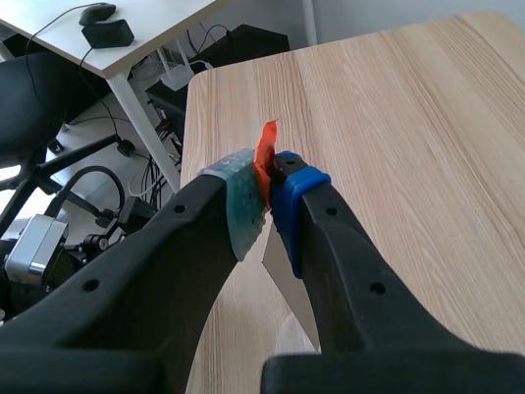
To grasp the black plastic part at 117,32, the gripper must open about 0.05 m.
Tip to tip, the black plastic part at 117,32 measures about 0.10 m.
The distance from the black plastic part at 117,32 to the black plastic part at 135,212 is 0.64 m.
